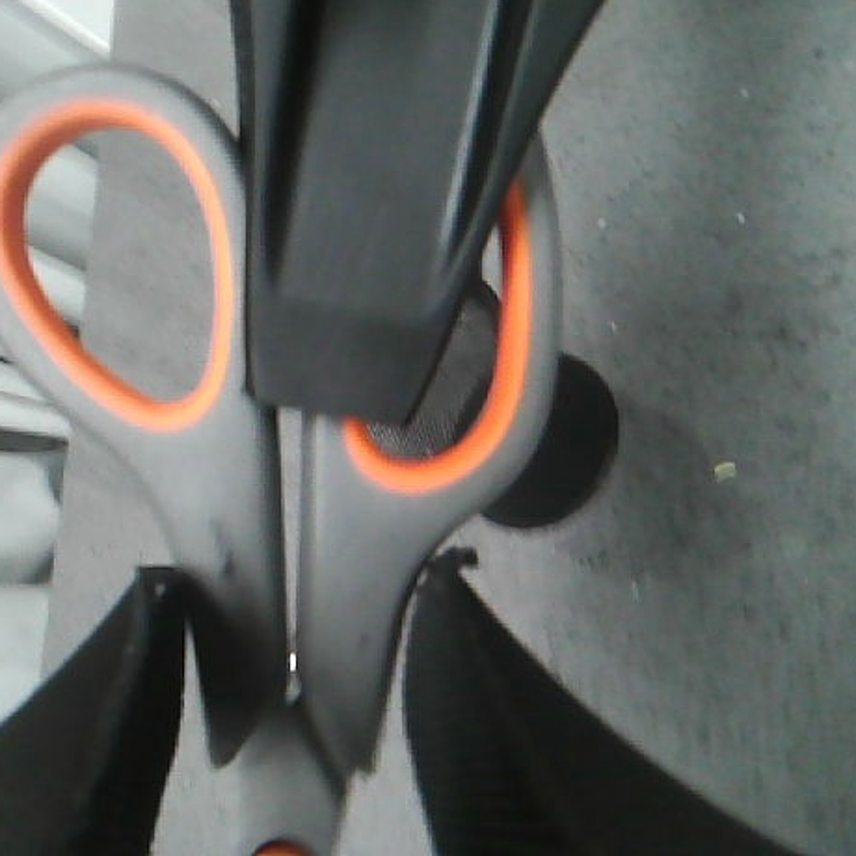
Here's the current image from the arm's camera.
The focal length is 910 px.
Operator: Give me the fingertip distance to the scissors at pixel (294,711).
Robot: 0.4 in
